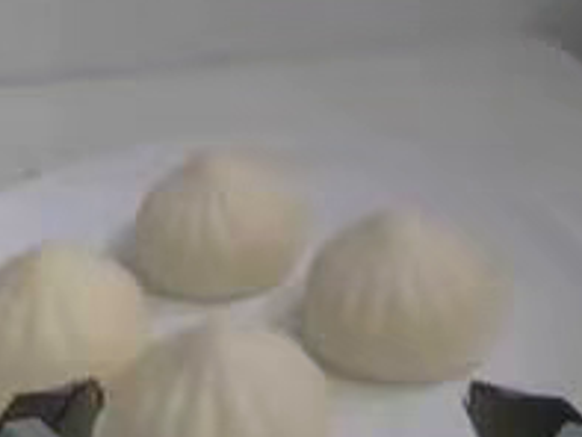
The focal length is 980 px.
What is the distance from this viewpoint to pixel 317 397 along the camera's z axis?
12.63 inches

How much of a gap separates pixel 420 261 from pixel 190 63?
384 millimetres

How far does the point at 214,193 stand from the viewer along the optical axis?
1.367 feet

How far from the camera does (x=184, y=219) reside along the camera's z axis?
0.420 metres

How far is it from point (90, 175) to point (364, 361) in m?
0.206

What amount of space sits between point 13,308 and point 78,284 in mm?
25

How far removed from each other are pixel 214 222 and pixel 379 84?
28.3 cm

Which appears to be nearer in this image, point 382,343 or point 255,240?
point 382,343

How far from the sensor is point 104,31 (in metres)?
0.680

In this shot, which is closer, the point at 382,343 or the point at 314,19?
the point at 382,343

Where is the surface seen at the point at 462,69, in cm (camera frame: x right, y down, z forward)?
(11.8, -10.4, 68.3)

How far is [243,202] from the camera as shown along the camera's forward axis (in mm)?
415

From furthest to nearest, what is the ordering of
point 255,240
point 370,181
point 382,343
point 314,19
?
point 314,19, point 370,181, point 255,240, point 382,343

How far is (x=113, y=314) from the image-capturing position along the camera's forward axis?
1.198 feet

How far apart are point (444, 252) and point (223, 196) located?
0.102 meters

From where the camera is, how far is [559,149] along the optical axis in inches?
22.57

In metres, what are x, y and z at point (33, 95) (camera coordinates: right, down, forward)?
(-0.180, -0.085, 0.670)

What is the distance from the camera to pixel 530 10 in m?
0.734

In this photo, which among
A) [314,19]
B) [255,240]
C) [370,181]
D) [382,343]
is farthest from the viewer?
[314,19]

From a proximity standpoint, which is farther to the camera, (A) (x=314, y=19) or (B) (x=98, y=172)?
(A) (x=314, y=19)

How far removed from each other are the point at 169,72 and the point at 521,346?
39.6 cm

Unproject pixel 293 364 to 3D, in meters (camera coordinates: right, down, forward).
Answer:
(0.000, 0.048, 0.325)

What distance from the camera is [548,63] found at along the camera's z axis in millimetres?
682
